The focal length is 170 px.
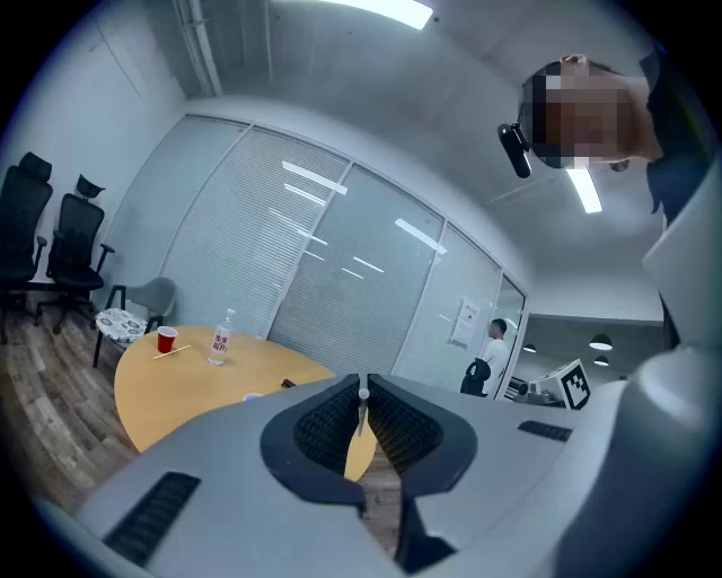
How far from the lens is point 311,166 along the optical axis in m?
1.266

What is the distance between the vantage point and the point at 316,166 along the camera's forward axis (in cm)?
127.7

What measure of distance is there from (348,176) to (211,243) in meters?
1.266

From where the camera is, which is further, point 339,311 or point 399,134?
point 399,134

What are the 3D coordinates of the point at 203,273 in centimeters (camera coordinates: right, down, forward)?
(-122.5, -12.4, 104.4)

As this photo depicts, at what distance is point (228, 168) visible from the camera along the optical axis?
1.068m

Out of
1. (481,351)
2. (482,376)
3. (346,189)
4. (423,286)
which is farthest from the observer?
(481,351)

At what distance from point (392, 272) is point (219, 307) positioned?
142.5cm

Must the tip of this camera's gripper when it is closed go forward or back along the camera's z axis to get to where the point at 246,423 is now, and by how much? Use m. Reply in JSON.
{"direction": "back", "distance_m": 0.056}

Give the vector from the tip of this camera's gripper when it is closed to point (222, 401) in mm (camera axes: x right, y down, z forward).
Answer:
(-423, 283, 262)

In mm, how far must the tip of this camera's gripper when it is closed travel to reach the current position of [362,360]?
1365

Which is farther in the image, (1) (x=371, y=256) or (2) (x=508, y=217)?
(2) (x=508, y=217)

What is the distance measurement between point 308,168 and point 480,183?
2009mm

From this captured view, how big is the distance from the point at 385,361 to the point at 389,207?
1383mm

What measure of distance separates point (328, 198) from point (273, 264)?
27.65 inches

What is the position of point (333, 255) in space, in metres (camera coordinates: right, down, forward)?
(-0.217, -0.267, 1.307)

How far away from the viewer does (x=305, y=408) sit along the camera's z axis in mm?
67

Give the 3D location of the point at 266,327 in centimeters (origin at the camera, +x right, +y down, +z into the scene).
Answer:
(-70.7, 28.8, 116.8)

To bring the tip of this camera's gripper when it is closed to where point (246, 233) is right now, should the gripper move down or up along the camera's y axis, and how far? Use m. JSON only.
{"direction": "up", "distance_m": 0.492}

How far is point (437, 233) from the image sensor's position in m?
1.574

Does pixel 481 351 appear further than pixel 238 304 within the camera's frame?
Yes

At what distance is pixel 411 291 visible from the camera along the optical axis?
1.484 metres

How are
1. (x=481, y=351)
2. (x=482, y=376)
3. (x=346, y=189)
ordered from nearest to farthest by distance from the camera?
(x=482, y=376) < (x=346, y=189) < (x=481, y=351)

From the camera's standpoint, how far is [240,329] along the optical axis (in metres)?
1.127

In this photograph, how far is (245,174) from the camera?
1.115 metres

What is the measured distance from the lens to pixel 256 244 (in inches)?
45.65

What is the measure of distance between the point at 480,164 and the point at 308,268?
227.9 centimetres
